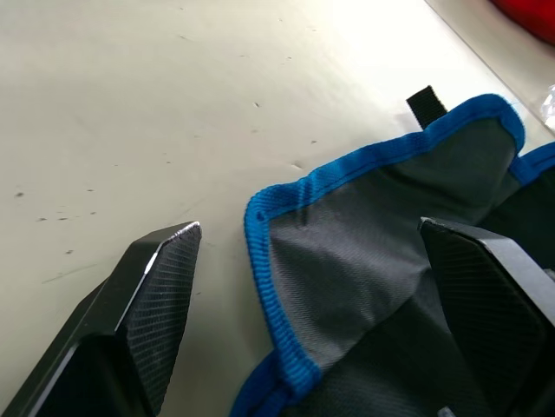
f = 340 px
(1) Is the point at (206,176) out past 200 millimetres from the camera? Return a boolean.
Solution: False
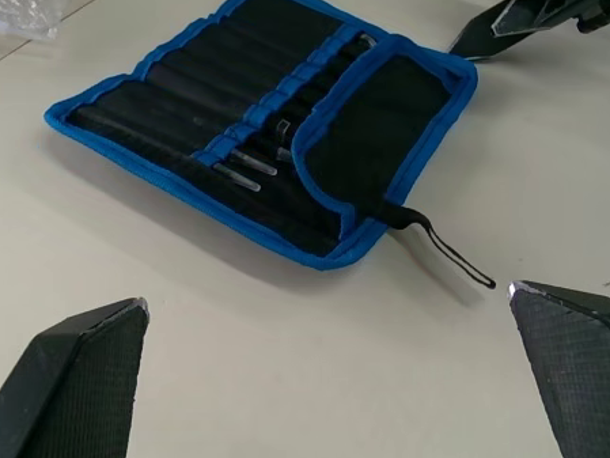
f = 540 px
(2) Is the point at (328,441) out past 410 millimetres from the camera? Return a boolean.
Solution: False
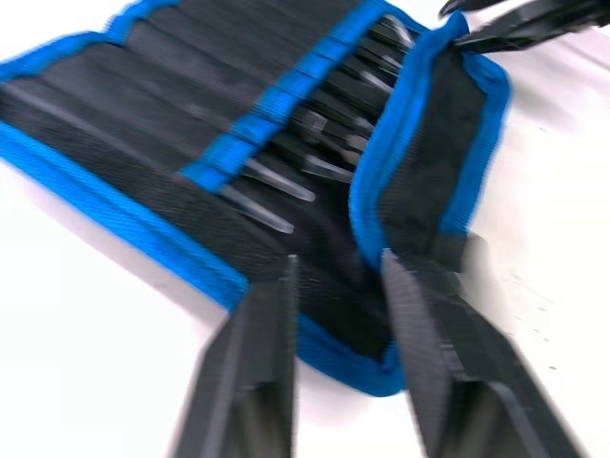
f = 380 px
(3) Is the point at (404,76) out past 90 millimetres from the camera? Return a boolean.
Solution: True
